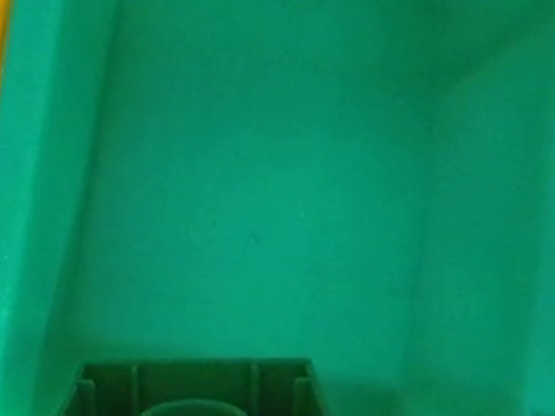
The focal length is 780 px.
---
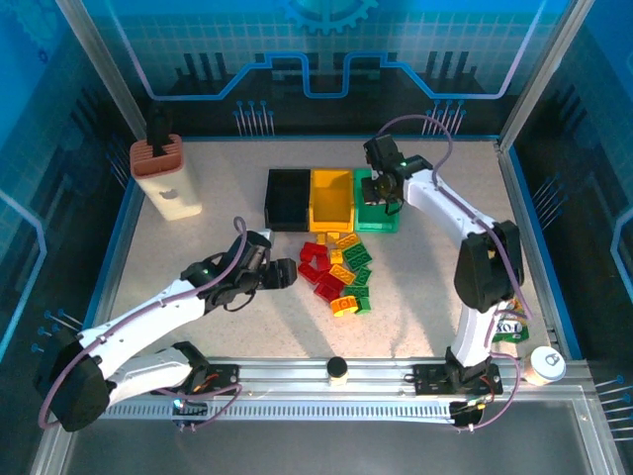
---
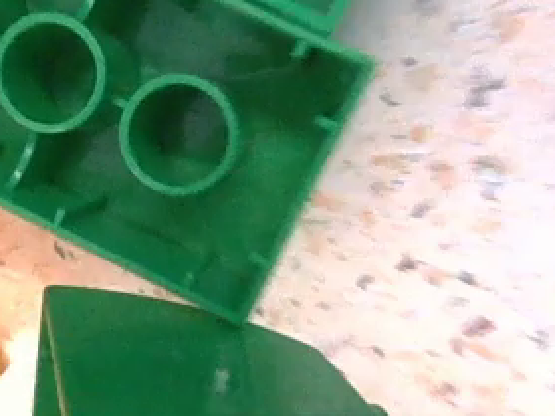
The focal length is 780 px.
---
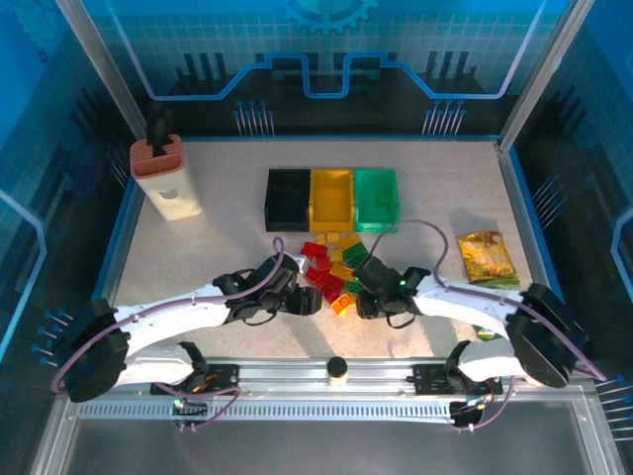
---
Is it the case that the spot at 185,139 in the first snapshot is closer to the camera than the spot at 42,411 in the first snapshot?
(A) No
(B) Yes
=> (A) No
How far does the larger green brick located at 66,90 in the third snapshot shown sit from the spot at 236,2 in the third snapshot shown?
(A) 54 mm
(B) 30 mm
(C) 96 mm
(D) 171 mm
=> (B) 30 mm
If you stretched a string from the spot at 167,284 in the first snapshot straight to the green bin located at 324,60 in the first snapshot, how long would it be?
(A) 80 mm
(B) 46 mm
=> (A) 80 mm
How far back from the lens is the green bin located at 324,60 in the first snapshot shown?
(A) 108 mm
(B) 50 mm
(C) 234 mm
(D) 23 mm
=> (C) 234 mm
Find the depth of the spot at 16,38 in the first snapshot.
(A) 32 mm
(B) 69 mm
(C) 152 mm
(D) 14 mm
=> (C) 152 mm
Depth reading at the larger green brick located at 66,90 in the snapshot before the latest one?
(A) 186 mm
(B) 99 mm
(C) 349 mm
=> (B) 99 mm
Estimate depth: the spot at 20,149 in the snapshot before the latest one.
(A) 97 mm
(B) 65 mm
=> (A) 97 mm
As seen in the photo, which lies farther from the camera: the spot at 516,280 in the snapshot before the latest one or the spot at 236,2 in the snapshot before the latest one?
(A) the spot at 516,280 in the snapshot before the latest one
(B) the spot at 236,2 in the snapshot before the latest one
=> (A) the spot at 516,280 in the snapshot before the latest one
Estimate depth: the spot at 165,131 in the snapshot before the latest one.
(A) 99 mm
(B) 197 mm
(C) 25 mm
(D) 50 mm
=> (A) 99 mm
